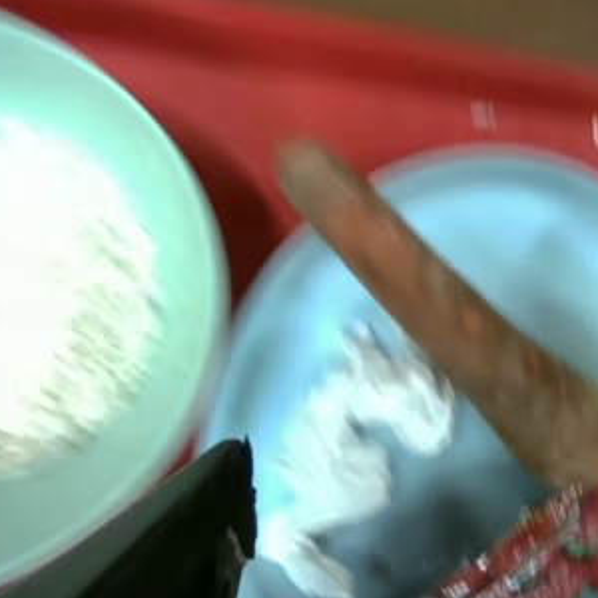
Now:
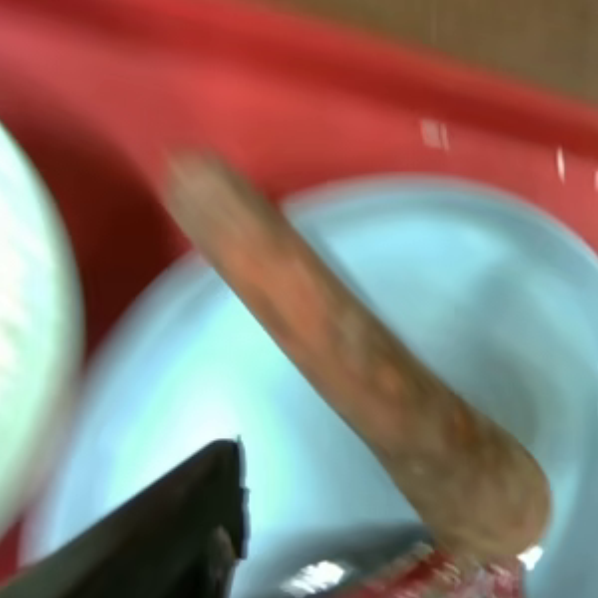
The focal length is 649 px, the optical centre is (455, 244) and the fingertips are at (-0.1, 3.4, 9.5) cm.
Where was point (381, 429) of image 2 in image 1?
[468, 365]
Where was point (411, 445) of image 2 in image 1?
[496, 378]
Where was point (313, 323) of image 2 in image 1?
[405, 275]
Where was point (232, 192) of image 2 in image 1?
[330, 169]
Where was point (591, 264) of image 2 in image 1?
out of view
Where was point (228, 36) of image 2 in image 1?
[305, 46]
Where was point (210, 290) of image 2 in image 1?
[312, 260]
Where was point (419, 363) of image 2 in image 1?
[493, 308]
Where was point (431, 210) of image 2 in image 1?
[487, 176]
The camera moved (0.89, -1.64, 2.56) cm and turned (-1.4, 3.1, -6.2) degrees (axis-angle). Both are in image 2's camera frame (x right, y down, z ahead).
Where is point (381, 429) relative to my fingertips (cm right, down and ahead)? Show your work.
Match in image 1: (468, 365)
Lens distortion: small
Without the rotation = (468, 365) rotated by (1.4, -3.1, 6.2) degrees = (421, 348)
Parallax in y = 348 − 429 = -81 px
Pixels from centre = 348 − 244 = 104 px
Depth = (focal length × move down − pixels from centre × move ahead) ÷ parallax = (649 × (-1.64) − 104 × 2.56) ÷ (-81) = (-1064.36 − 266.24) ÷ (-81) = -1330.6 ÷ (-81) = 16.4 cm
Right of the camera = (x − centre x) × depth ÷ focal length = (381 − 455) × 16.4 ÷ 649 = -1.9 cm
Down from the camera = (y − centre y) × depth ÷ focal length = (429 − 244) × 16.4 ÷ 649 = 4.7 cm
Offset = (right, down, depth) − fingertips = (-1.9, 4.7, 16.4) − (-0.1, 3.4, 9.5) = (-1.8, 1.3, 6.9) cm
Is that point where the fingertips would close? no
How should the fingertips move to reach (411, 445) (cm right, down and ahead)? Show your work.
Match in image 1: (496, 378)
Lens distortion: small
Without the rotation = (496, 378) rotated by (1.4, -3.1, 6.2) degrees = (447, 363)
Parallax in y = 363 − 445 = -82 px
Pixels from centre = 363 − 244 = 119 px
Depth = (focal length × move down − pixels from centre × move ahead) ÷ parallax = (649 × (-1.64) − 119 × 2.56) ÷ (-82) = (-1064.36 − 304.64) ÷ (-82) = -1369 ÷ (-82) = 16.7 cm
Right of the camera = (x − centre x) × depth ÷ focal length = (411 − 455) × 16.7 ÷ 649 = -1.1 cm
Down from the camera = (y − centre y) × depth ÷ focal length = (445 − 244) × 16.7 ÷ 649 = 5.2 cm
Offset = (right, down, depth) − fingertips = (-1.1, 5.2, 16.7) − (-0.1, 3.4, 9.5) = (-1.0, 1.8, 7.2) cm
Is that point where the fingertips would close? no
